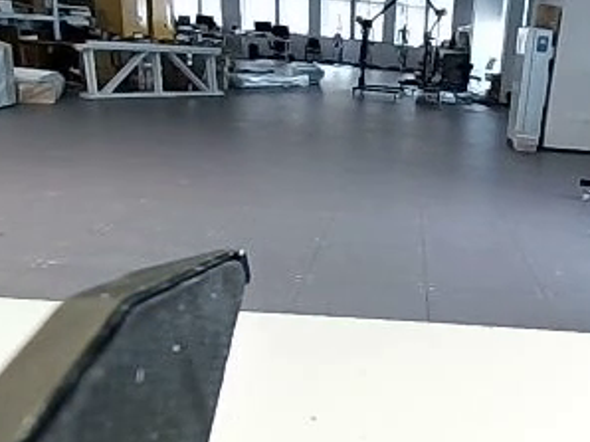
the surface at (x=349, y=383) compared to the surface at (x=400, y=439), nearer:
The surface at (x=400, y=439)
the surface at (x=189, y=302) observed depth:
3 in
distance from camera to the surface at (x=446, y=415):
13 in
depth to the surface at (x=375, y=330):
17 in
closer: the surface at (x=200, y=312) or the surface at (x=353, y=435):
The surface at (x=200, y=312)
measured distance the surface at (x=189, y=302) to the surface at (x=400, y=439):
11 in
